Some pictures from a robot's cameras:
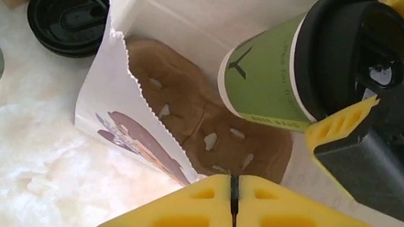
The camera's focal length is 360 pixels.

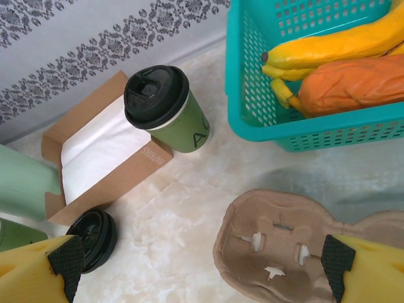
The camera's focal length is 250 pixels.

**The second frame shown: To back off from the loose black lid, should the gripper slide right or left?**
Right.

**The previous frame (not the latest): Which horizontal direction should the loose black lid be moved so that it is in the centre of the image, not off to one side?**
Right.

